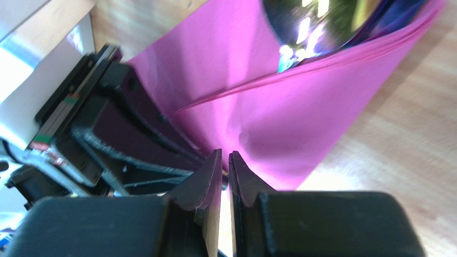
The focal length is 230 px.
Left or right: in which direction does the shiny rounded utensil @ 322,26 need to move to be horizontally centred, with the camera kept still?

left

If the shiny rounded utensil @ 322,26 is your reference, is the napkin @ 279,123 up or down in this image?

down

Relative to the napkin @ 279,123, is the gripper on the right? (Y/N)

N

